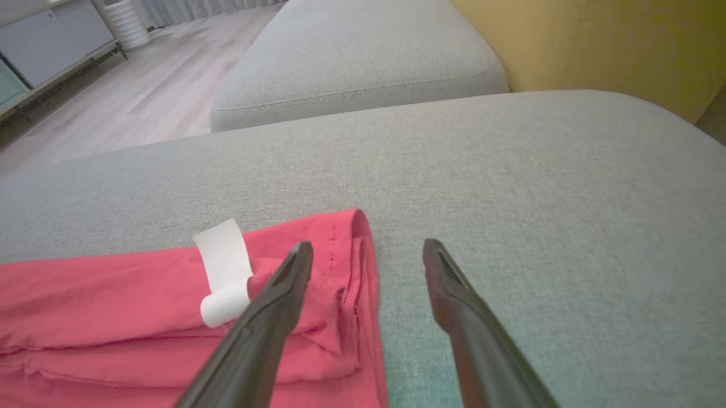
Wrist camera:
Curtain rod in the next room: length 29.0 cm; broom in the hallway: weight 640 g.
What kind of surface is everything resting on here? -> It's a grey fabric-covered seat, like a sofa or large ottoman.
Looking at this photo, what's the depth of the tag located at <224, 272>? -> About 0.144m from the camera.
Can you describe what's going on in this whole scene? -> Two dark gripper fingers reach in from the bottom over a folded pinkish-red cloth with a white label on it. The cloth lies on a grey upholstered seat, with another grey cushion and a yellow upholstered piece behind it. A pale wood-look floor and part of a low cabinet show at the upper left.
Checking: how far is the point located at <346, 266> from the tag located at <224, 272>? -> It's about 0.063m.
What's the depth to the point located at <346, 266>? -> It's 0.155m away.
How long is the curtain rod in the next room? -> 29.0 cm
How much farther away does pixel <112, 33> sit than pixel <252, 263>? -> Something like 1.972m.
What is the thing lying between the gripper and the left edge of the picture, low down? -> A folded pinkish-red cloth or garment
